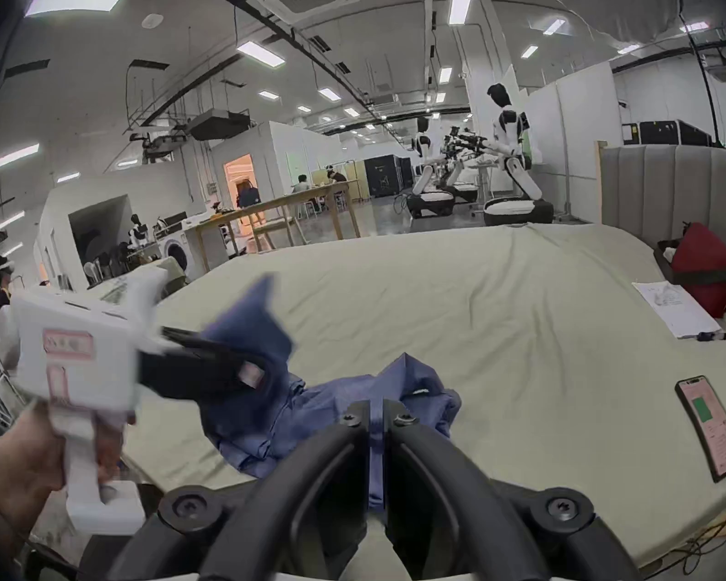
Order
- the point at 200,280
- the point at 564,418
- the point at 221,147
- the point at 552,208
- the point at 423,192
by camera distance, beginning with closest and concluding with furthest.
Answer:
1. the point at 564,418
2. the point at 200,280
3. the point at 552,208
4. the point at 423,192
5. the point at 221,147

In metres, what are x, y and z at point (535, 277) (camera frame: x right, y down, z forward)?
(0.399, -0.031, 0.515)

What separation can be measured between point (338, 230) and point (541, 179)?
3.084 m

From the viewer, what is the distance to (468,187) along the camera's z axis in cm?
433.1

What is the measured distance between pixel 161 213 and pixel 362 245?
25.318ft

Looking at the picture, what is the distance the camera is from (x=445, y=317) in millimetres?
456

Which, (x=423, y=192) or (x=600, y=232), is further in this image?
(x=423, y=192)

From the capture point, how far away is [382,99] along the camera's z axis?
701.9 centimetres

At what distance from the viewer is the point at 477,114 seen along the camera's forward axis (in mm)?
4490

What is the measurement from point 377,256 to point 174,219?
7.659 m

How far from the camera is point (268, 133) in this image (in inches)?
239.28

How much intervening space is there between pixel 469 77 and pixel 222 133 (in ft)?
21.263

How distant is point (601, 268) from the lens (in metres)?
0.473

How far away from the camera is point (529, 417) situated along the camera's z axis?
229mm

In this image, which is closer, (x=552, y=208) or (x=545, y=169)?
(x=552, y=208)

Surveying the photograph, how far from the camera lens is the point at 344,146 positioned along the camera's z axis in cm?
752.0

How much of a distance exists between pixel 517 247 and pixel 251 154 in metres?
7.836

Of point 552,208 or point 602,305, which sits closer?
point 602,305

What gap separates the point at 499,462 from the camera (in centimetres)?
19.6

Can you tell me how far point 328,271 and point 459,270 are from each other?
405 millimetres

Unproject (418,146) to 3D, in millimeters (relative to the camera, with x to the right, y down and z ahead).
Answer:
(785, -2090, 3351)

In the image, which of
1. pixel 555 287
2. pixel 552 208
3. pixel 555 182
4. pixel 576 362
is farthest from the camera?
pixel 555 182

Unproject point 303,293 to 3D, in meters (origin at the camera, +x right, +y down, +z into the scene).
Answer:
(-0.161, 0.008, 0.693)
